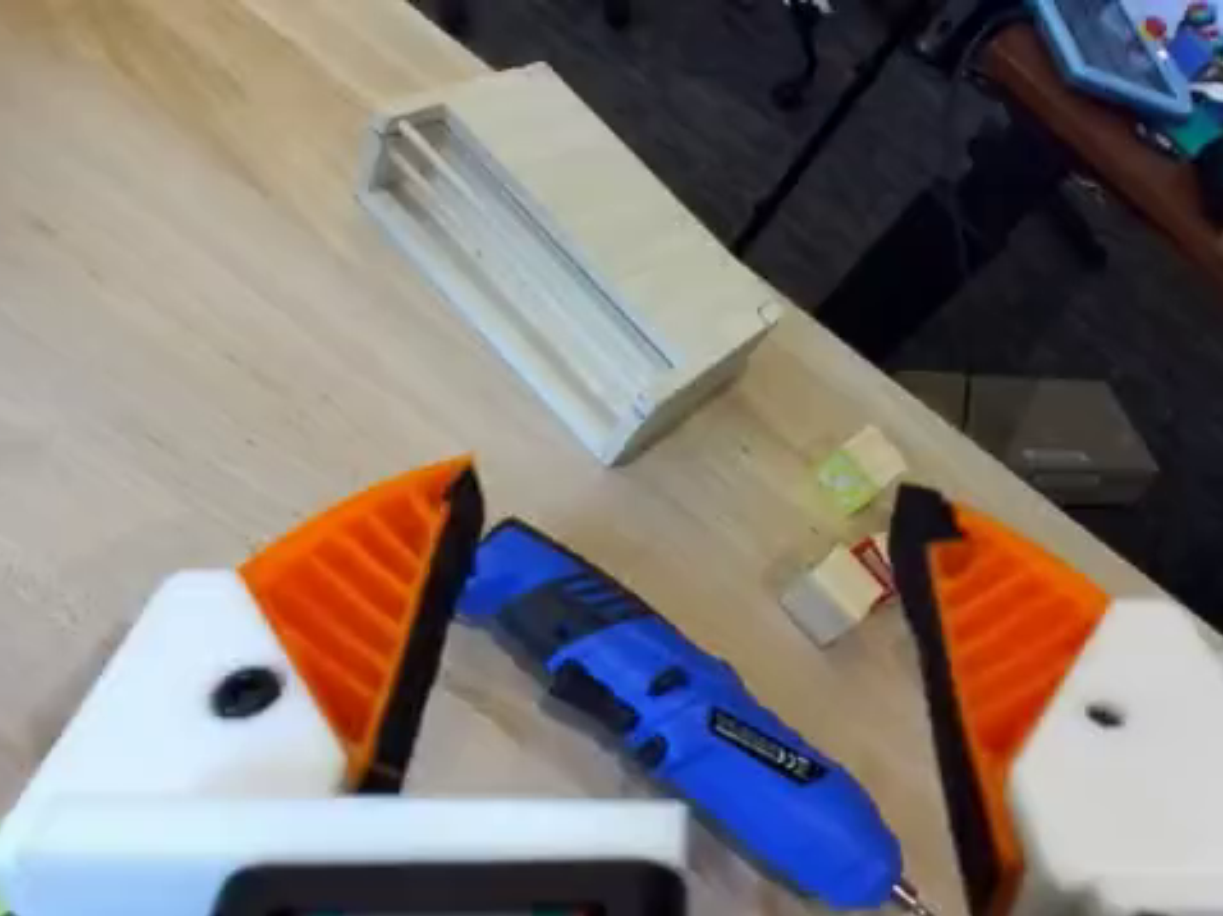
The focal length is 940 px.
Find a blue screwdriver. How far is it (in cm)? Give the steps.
Pixel: (669, 730)
Endpoints: (662, 786), (744, 681)
Size in pixels = √((744 − 662)² + (786 − 681)²) = 133 px
Real size ≈ 4.9 cm
Depth = focal length × real size ÷ size in pixels = 940 × 4.9 ÷ 133 = 34.6 cm
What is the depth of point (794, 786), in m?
0.341
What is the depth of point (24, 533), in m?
0.312
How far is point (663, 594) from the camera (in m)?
0.413
